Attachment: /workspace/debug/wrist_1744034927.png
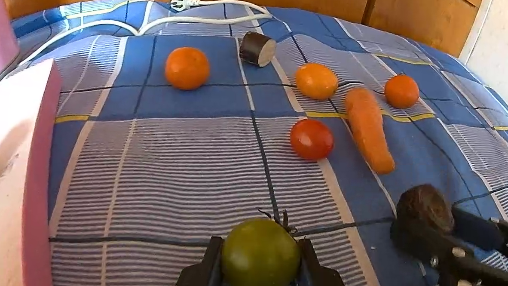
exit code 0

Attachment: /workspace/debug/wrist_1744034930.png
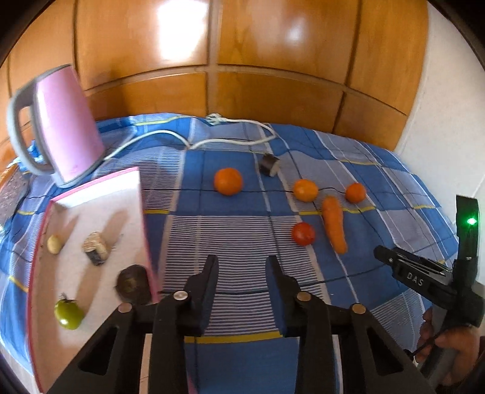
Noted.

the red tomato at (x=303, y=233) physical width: 1.2 inches
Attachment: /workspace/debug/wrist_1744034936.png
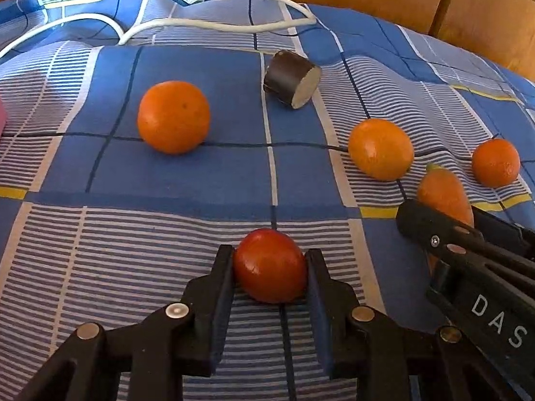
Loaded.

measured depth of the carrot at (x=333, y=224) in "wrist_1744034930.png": 8.9 inches
